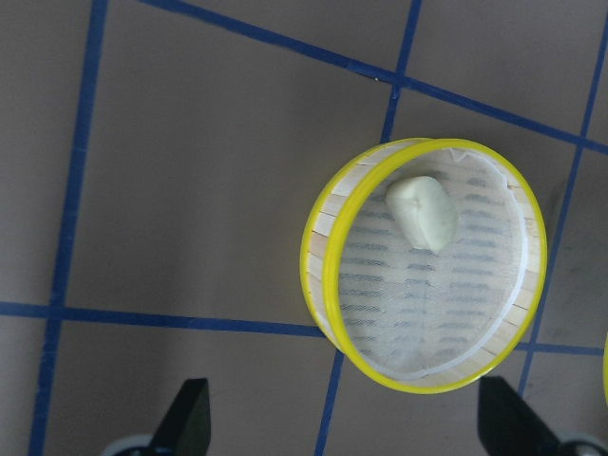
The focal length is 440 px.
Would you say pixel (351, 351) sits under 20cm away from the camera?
No
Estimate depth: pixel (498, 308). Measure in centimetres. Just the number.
41.1
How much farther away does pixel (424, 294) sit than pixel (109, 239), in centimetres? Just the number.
7.2
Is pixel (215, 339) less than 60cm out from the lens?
Yes
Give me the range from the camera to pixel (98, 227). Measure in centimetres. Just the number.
32.1
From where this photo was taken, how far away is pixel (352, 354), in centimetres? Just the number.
32.8
